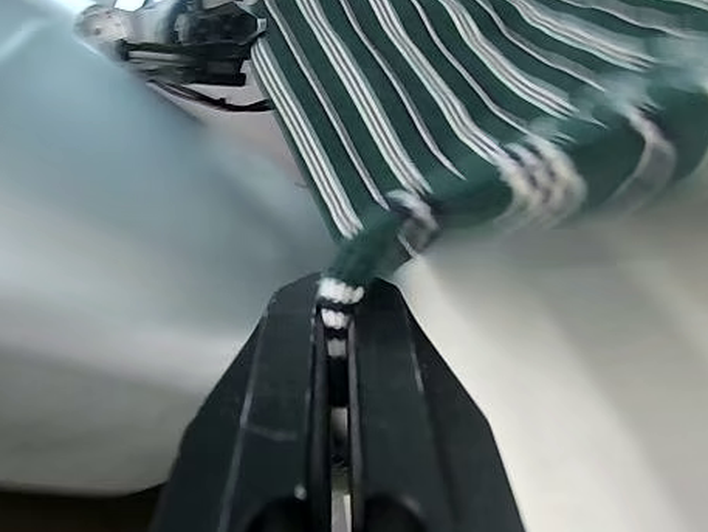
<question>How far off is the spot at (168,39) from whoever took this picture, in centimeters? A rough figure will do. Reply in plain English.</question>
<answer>The spot at (168,39) appears at a camera distance of 31 cm.</answer>
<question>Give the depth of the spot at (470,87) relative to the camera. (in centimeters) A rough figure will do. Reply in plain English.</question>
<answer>The range from the camera to the spot at (470,87) is 23 cm.</answer>
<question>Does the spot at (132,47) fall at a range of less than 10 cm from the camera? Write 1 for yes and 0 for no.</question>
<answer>0</answer>
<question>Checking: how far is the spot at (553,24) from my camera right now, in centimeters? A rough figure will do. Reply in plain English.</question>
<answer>Along the camera's viewing axis, the spot at (553,24) is 23 cm out.</answer>
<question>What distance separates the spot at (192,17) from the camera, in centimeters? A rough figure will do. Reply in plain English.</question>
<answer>The distance between the lens and the spot at (192,17) is 29 cm.</answer>
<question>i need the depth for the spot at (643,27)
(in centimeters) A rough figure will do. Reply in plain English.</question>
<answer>The depth of the spot at (643,27) is 20 cm.</answer>
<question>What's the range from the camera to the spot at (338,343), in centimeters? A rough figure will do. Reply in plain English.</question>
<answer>The camera sees the spot at (338,343) at a depth of 7 cm.</answer>
